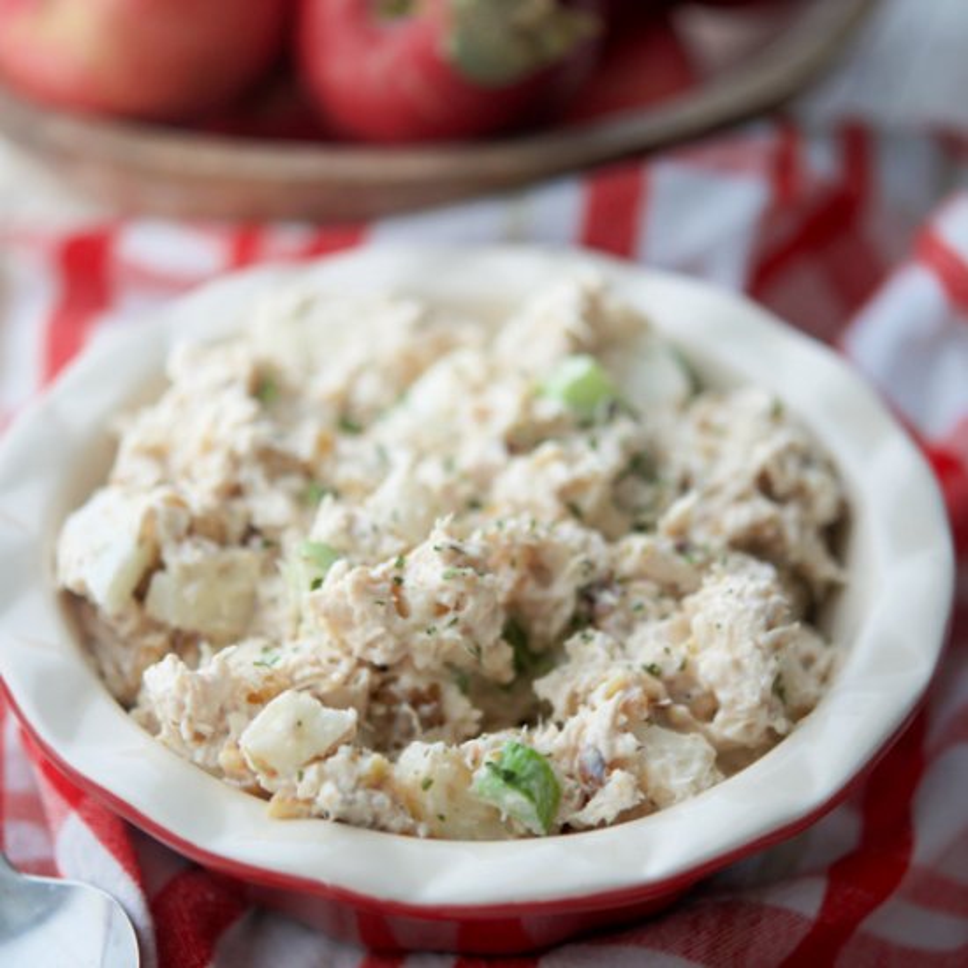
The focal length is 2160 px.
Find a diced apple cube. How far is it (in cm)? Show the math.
Position in the image: (106, 550)
Endpoints: (95, 604), (117, 488)
Size in pixels = sqrt((117 - 95)^2 + (604 - 488)^2) = 118 px
True size: about 1.9 cm
Distance = focal length * true size / size in pixels = 2160 * 1.9 / 118 = 34.8 cm
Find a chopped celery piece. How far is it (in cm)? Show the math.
Position in the image: (521, 787)
Endpoints: (495, 761), (553, 822)
Size in pixels = sqrt((553 - 495)^2 + (822 - 761)^2) = 84 px
True size: about 1.2 cm
Distance = focal length * true size / size in pixels = 2160 * 1.2 / 84 = 30.9 cm
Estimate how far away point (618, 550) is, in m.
0.350
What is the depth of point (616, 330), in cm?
39.4
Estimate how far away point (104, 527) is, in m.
0.350
